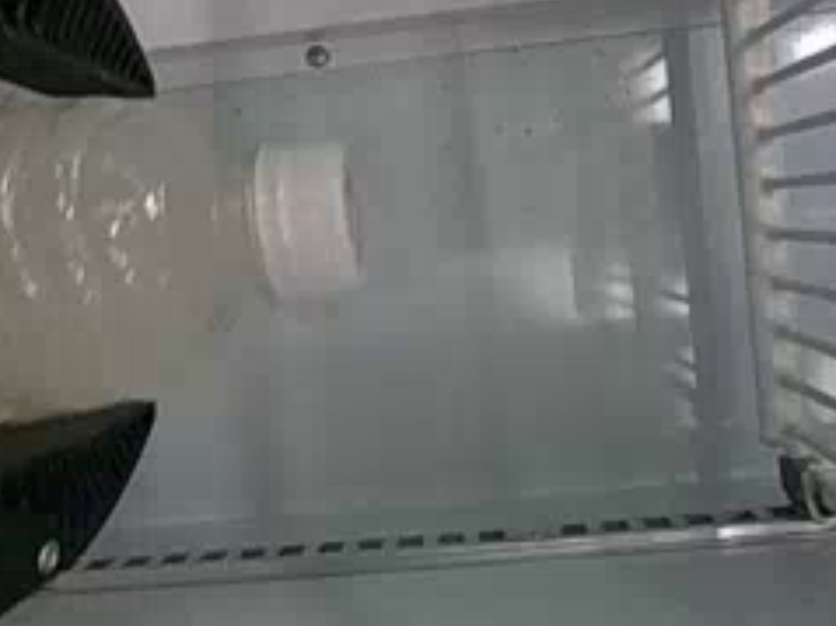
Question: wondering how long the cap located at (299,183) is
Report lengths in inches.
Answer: That's around 1.2 in.

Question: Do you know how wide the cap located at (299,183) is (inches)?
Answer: Something like 0.7 in.

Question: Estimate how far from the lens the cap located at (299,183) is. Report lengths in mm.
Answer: Approximately 144 mm.

